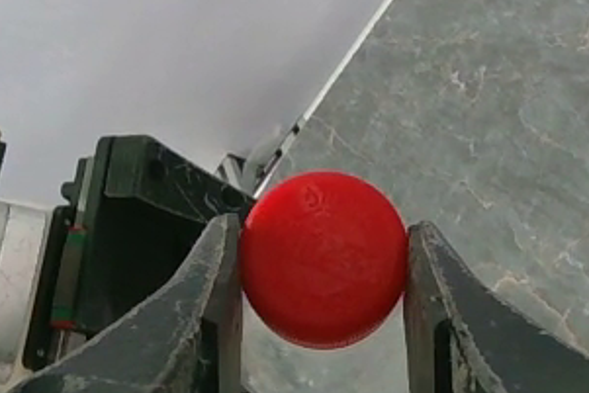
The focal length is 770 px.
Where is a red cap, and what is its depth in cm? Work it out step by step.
Position in the image: (323, 247)
Edge pixels: (322, 173), (322, 347)
Size in the image = 347 − 173 = 174 px
Physical size ≈ 3.1 cm
Depth = focal length × physical size / size in the image = 770 × 3.1 / 174 = 13.7 cm
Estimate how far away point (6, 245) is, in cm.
18.8
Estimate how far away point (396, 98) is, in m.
0.594
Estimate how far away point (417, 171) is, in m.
0.548
